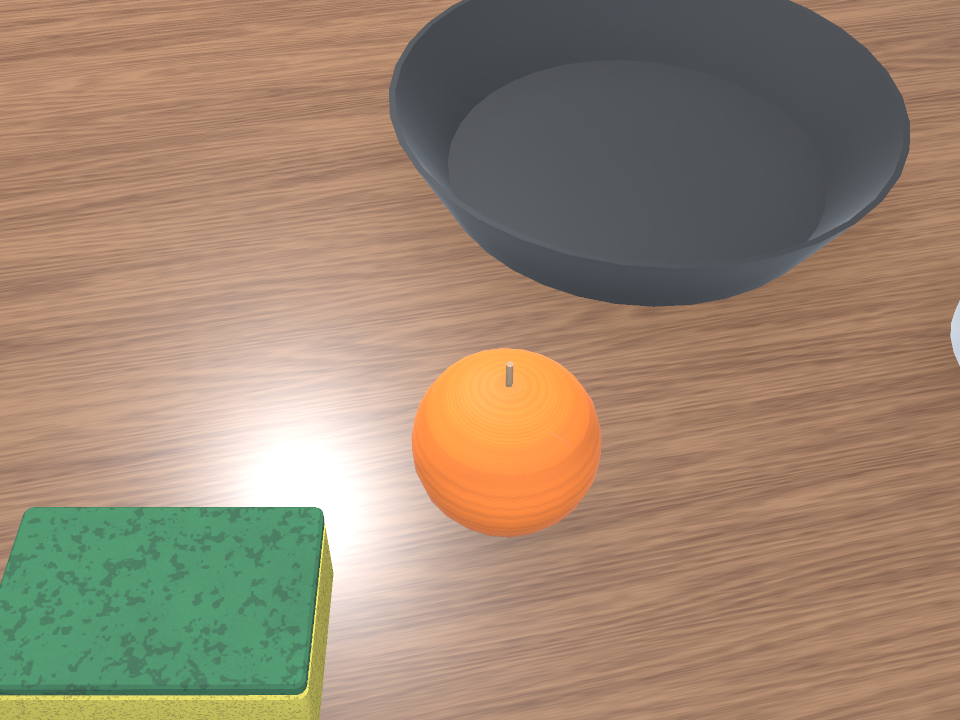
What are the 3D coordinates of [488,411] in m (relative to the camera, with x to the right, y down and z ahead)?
(0.003, 0.017, 0.360)

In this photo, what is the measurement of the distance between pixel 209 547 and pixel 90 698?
0.056 metres

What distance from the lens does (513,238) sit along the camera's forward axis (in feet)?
1.464

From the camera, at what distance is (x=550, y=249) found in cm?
43.8

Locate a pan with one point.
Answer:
(648, 139)

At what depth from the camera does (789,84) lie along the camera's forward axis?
0.570 meters

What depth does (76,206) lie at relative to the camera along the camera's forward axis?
52.2cm

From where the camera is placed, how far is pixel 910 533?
402 millimetres

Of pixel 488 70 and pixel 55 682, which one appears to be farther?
pixel 488 70

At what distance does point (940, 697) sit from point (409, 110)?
1.097ft

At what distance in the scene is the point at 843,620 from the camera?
0.377 meters

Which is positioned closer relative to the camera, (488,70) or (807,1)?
(488,70)

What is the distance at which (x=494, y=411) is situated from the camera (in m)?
0.360

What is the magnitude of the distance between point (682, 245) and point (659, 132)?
86mm

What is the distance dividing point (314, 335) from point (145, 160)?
0.505ft

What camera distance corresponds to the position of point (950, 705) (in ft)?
1.171

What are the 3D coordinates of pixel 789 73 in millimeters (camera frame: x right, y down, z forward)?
(161, -149, 570)
